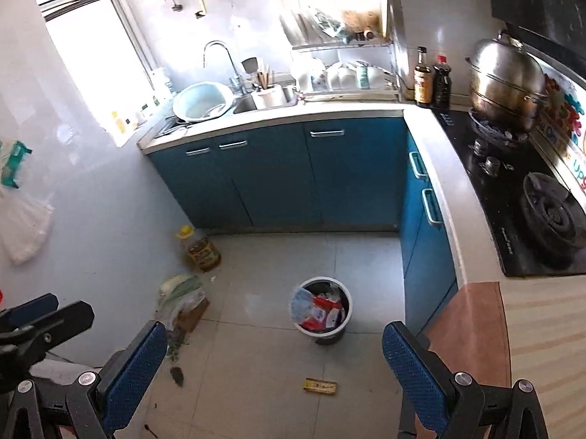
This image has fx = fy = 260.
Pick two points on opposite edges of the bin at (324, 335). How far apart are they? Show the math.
True span ≈ 25.1 cm
Edges: (307, 336), (334, 279)
Span in pixels = sqrt((334 - 307)^2 + (336 - 279)^2) = 63 px
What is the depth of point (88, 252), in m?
0.89
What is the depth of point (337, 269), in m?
1.36
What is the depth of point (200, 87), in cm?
122.6
